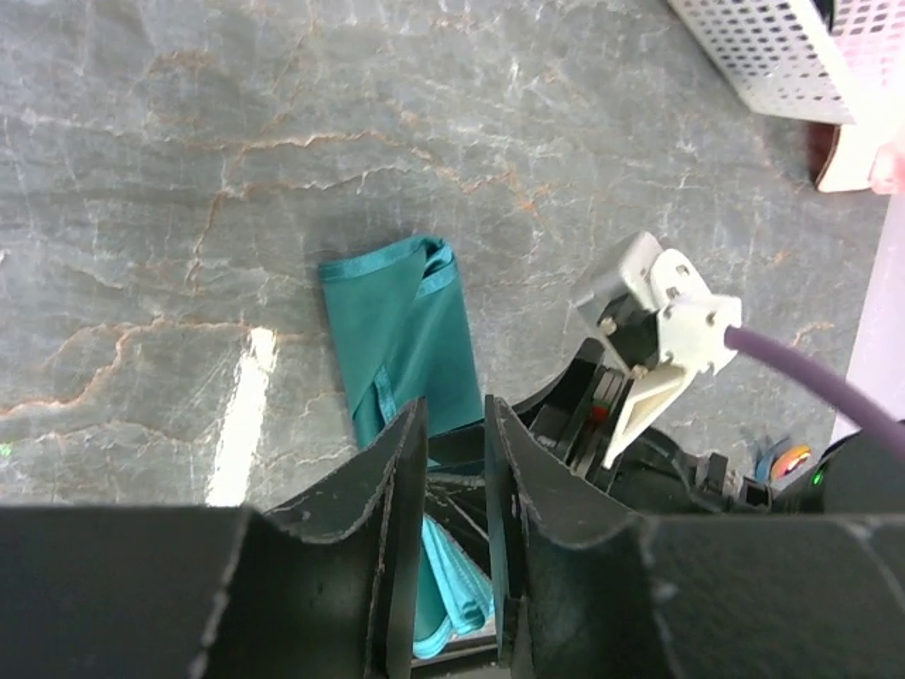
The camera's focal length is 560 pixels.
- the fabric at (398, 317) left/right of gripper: left
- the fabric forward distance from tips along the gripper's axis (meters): 0.111
